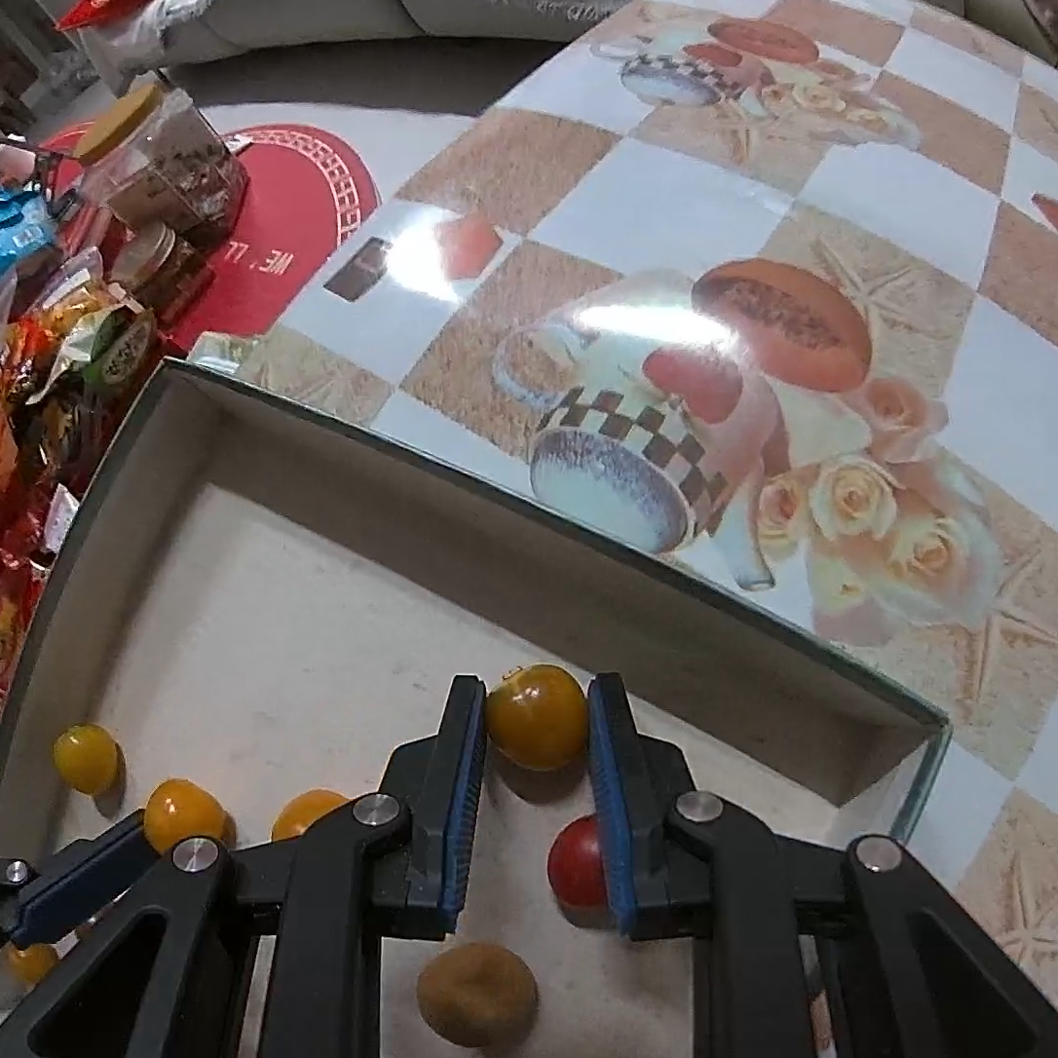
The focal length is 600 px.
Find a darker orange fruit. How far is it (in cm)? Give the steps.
Pixel: (536, 716)
Edges: (536, 664), (536, 772)
Size in the image = 772 - 664 = 108 px
True size ≈ 2.2 cm
Depth = focal length · true size / size in the image = 600 · 2.2 / 108 = 12.2 cm
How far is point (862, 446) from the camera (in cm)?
13.3
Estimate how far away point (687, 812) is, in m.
0.076
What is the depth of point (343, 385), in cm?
17.0
